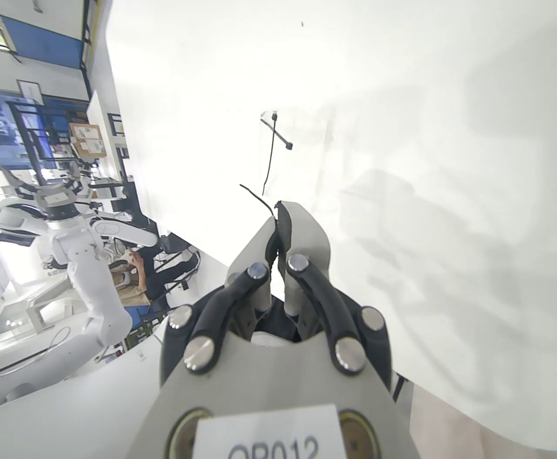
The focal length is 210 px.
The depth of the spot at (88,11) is 2.53m.
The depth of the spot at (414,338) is 0.15m.
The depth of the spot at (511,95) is 0.09m.
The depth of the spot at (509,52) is 0.09m.
